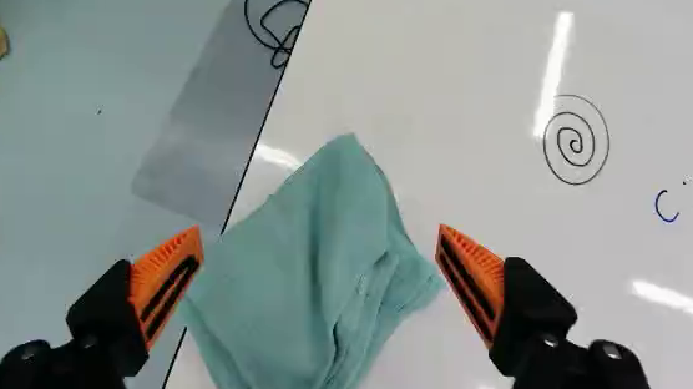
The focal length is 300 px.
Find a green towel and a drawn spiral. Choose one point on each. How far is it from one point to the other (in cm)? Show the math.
Green towel: at (294, 303), depth ≈ 26.4 cm
Drawn spiral: at (576, 130), depth ≈ 32.4 cm
Gap across the image ≈ 34.5 cm
Depth gap = 32.4 - 26.4 = 6.0 cm
Total distance = sqrt(gap across the image^2 + depth gap^2) = sqrt(34.5^2 + 6.0^2) = 35.0 cm
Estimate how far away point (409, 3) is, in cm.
35.7
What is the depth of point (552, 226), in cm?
29.9
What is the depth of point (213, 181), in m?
1.114
